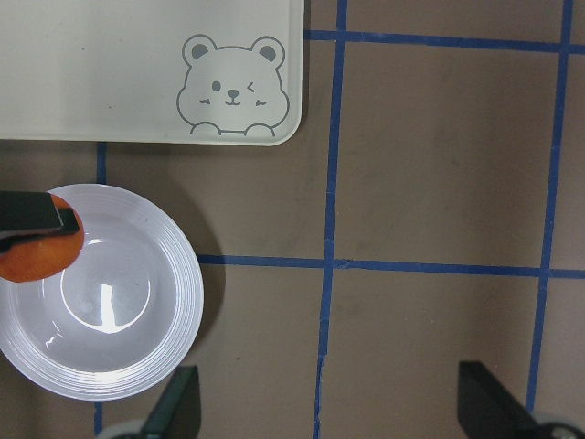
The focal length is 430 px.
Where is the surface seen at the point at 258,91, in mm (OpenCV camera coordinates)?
(-38, -134, 443)

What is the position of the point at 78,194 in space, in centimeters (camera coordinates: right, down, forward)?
(-21.4, -2.5, 42.0)

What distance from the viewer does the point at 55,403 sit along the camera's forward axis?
47.4 cm

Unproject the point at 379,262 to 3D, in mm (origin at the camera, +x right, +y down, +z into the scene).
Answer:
(93, 47, 465)

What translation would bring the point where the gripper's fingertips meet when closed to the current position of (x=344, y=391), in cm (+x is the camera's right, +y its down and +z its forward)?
(4.4, 13.6, 31.8)

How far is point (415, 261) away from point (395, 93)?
18.1cm

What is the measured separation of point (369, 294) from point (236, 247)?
155 millimetres

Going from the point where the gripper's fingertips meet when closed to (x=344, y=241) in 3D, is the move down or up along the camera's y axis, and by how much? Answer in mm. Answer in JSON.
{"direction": "up", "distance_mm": 33}

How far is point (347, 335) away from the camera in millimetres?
472

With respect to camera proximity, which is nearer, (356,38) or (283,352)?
(356,38)

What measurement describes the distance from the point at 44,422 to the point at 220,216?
310mm

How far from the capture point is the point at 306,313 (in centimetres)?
46.9

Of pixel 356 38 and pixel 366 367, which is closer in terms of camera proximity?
pixel 356 38

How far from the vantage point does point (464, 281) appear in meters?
0.47

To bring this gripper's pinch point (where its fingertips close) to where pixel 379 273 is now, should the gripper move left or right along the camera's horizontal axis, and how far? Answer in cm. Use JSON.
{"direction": "right", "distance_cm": 8.2}

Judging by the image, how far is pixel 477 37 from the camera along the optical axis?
44.4 centimetres

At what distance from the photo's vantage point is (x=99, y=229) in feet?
1.45

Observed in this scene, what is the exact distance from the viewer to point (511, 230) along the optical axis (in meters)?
0.46

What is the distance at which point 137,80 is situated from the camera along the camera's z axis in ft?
1.44

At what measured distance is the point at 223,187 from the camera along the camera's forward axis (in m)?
0.45

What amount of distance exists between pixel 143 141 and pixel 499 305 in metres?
0.42

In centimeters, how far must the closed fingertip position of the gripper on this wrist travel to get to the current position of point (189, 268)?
29.5

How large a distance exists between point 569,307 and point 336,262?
0.27 m

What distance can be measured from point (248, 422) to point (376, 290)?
208 millimetres
